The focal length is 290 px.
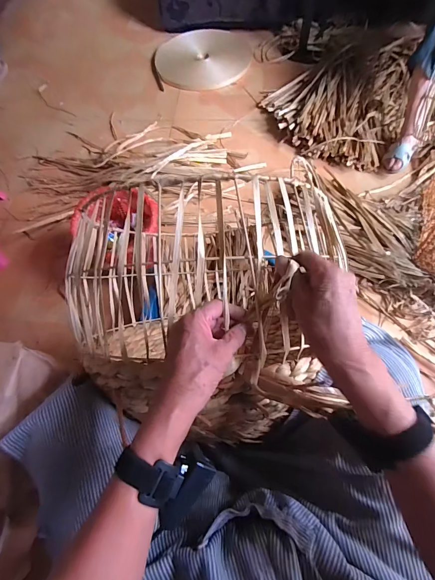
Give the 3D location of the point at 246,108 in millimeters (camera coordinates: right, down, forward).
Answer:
(129, -820, 1324)

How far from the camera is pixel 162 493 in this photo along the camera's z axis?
0.862 feet

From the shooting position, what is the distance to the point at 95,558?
0.229m

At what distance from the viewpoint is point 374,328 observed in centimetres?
42.9

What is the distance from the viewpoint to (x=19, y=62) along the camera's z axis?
1.556 m

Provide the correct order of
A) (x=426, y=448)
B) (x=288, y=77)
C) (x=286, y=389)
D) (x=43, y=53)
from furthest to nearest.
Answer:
(x=43, y=53) → (x=288, y=77) → (x=286, y=389) → (x=426, y=448)

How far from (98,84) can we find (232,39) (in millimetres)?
731

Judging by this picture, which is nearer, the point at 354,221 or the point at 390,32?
the point at 354,221

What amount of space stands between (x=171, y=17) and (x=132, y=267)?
155.4cm

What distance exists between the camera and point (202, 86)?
4.666 ft

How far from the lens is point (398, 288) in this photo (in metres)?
0.910

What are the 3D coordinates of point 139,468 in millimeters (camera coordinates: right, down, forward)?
(-69, 159, 261)

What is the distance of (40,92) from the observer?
1450mm

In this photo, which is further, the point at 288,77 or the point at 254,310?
the point at 288,77

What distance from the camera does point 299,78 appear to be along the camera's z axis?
4.407ft

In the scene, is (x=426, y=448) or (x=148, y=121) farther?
(x=148, y=121)

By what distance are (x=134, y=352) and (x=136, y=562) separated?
519 millimetres

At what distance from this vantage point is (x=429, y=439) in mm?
266

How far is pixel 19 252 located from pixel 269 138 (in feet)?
3.559

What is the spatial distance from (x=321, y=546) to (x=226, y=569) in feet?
0.355

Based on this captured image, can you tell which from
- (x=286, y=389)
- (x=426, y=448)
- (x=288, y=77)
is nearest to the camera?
(x=426, y=448)

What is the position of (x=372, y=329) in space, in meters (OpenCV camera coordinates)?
(0.226, 0.057, 0.428)

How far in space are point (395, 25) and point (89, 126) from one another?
1.491m
